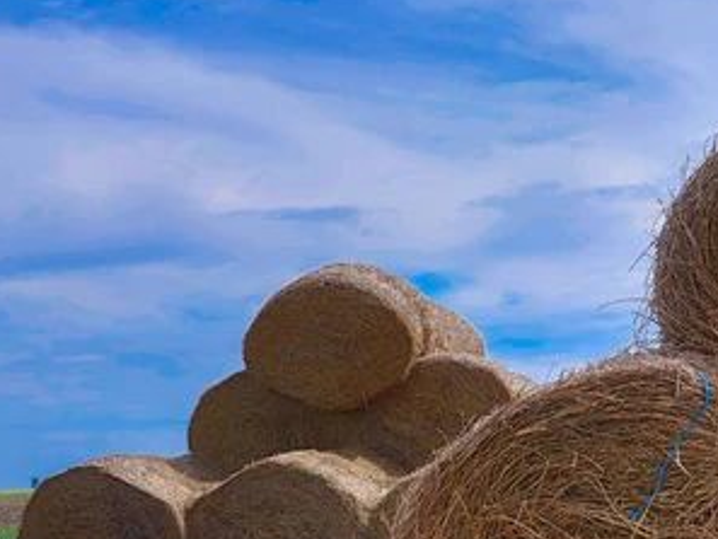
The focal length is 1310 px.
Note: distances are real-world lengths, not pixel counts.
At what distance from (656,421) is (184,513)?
23.2 feet

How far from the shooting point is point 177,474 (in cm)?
1088

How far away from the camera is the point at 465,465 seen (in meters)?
3.65

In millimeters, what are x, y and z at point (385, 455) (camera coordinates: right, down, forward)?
(213, 1506, 10599)

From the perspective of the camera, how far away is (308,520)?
30.4ft

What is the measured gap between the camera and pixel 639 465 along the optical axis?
11.4ft

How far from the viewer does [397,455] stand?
1059 centimetres

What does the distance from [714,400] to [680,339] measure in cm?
55

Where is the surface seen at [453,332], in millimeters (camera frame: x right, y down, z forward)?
(843, 562, 11740)

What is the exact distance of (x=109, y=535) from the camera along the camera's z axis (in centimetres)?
1017

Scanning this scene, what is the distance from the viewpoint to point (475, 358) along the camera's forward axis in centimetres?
1062

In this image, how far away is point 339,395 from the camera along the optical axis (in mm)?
10592

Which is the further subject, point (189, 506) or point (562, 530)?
point (189, 506)

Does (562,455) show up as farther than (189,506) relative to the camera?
No

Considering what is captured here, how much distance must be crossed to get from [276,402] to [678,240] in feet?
24.9

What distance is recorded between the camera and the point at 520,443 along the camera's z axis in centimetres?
359

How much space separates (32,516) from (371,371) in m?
2.85

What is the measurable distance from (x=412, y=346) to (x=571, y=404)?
6811mm

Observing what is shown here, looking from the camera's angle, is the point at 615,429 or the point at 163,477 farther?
the point at 163,477

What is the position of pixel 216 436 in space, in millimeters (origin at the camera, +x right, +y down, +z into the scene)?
(-1226, 1446, 11486)

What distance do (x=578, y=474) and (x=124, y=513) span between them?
7.16m
